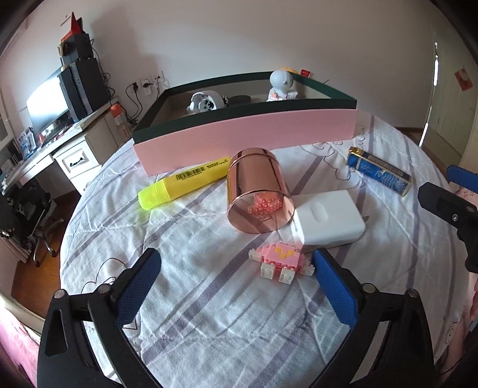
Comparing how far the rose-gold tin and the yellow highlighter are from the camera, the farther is the yellow highlighter.
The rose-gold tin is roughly forty-two millimetres across.
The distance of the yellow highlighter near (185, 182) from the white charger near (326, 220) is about one hundred twenty-five millimetres.
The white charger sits one hundred twelve millimetres from the camera.
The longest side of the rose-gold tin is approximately sixty-six millimetres.
